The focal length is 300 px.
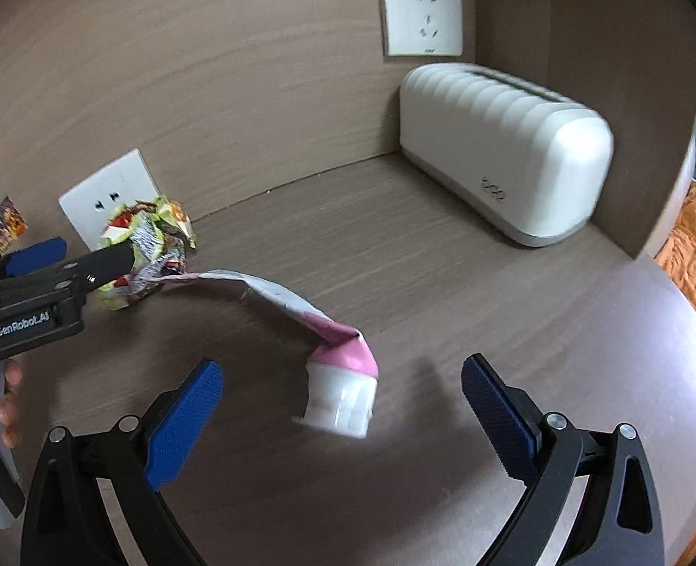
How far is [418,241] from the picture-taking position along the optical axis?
7.55 inches

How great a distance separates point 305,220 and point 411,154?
0.117 meters

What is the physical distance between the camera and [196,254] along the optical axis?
0.675 feet

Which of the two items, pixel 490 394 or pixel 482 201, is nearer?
pixel 490 394

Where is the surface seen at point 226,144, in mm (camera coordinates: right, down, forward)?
(-95, -109, 201)

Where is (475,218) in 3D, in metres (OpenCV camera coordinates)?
(0.095, -0.047, 0.203)

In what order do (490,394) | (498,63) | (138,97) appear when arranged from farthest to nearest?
(498,63) → (138,97) → (490,394)

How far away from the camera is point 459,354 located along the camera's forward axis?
0.455 ft

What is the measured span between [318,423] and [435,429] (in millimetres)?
55

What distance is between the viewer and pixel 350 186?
0.241 meters

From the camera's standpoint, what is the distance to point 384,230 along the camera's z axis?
7.92 inches

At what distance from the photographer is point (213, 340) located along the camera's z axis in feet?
0.511

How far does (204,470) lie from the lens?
0.108 metres

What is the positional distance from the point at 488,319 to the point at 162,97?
25.8 centimetres

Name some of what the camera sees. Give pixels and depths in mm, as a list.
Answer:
- white ribbed tissue box (501, 155): 154 mm
- ball (153, 247): 160 mm

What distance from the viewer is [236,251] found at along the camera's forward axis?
0.662 feet

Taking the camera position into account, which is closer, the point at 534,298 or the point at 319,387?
the point at 319,387

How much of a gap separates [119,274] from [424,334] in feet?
0.535
